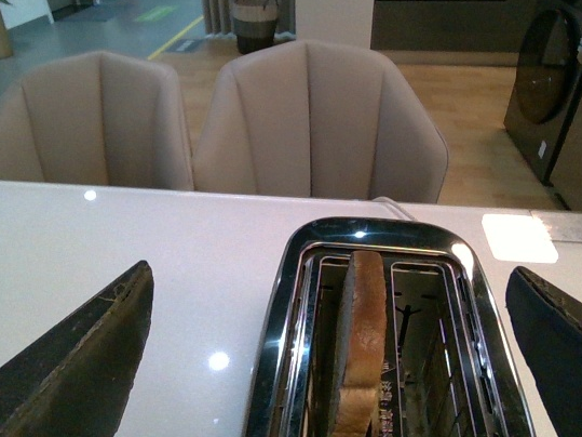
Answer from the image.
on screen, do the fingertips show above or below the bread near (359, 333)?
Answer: above
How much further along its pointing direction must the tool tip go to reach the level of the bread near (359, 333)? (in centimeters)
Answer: 7.5 cm
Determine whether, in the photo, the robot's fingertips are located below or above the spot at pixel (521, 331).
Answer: above
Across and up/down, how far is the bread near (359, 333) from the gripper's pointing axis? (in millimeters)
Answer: 25 mm right, 106 mm down
